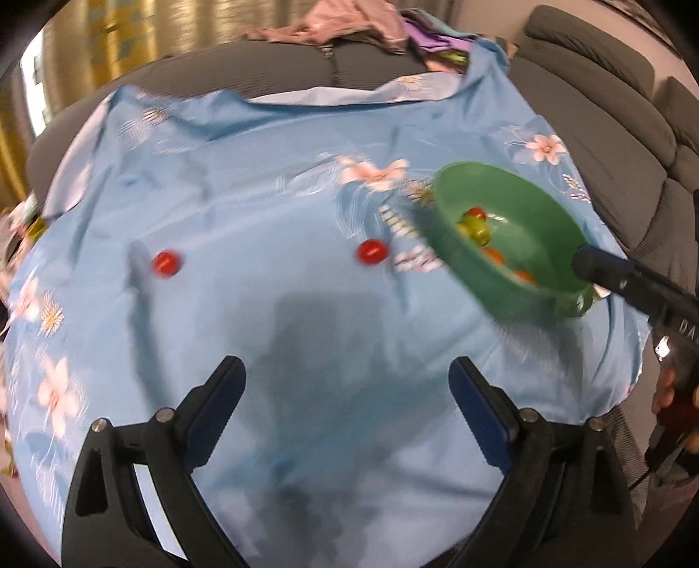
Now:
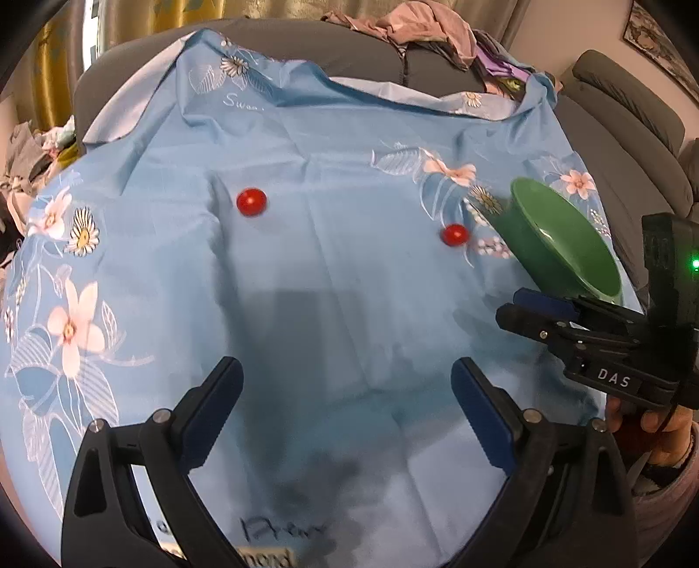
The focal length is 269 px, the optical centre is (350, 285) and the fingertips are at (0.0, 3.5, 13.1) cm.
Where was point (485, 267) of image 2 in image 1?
[405, 285]
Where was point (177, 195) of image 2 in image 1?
[108, 271]
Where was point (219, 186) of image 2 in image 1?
[138, 255]
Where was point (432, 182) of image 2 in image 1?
[347, 194]
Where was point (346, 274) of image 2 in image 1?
[250, 325]
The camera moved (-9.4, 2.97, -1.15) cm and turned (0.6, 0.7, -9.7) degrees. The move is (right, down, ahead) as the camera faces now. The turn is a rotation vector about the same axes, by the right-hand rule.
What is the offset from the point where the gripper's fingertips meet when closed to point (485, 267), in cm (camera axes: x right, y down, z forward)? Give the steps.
Match in image 1: (405, 285)
Lens distortion: too large to triangulate
Depth ≈ 25.8 cm
Right of the camera ≈ 14.3 cm
Down from the camera ≈ -1.9 cm
Offset = (right, down, depth) − fingertips = (14.3, -1.9, 25.8) − (0.0, 3.5, 13.1) = (14.3, -5.4, 12.7) cm
Is that point where the fingertips would close? no
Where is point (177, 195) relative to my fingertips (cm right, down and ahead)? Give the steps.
Match in image 1: (108, 271)
Lens distortion: too large to triangulate
Depth ≈ 20.7 cm
Right of the camera ≈ -16.5 cm
Down from the camera ≈ -8.6 cm
Offset = (right, down, depth) − fingertips = (-16.5, -8.6, 20.7) − (0.0, 3.5, 13.1) = (-16.5, -12.1, 7.6) cm
Is that point where the fingertips would close? no
